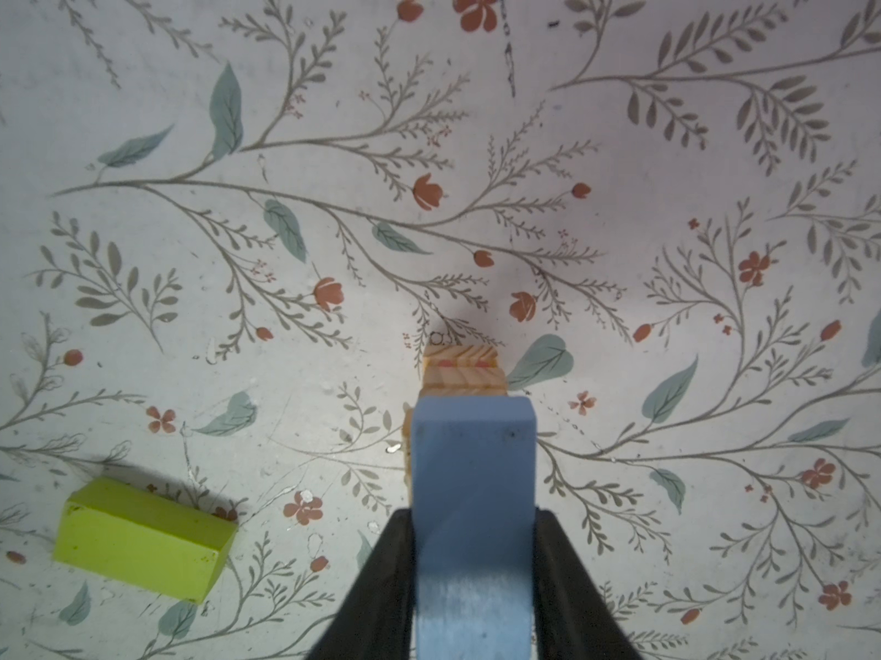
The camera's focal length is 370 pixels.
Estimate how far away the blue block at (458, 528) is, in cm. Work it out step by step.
Actual span ≈ 2.7 cm
Edges: (413, 528), (533, 528)
Span in the image = 533 − 413 = 120 px
Depth = focal length × actual span / span in the image = 370 × 2.7 / 120 = 8.3 cm
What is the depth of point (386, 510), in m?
0.170
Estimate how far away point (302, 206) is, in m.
0.137
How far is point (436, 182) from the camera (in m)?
0.138
